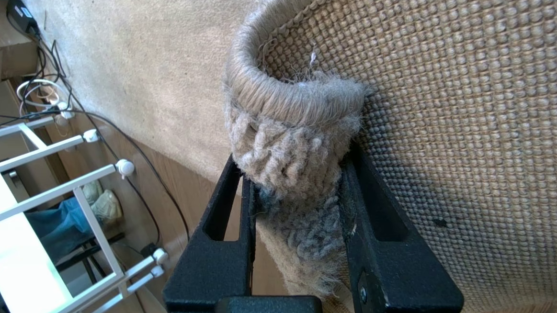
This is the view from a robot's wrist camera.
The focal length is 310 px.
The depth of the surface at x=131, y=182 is 102.4 cm.
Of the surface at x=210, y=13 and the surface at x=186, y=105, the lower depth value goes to the surface at x=210, y=13.
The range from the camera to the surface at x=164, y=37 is 51.4 cm.
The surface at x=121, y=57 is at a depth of 67.0 cm.
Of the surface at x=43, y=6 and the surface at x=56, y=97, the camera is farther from the surface at x=56, y=97.
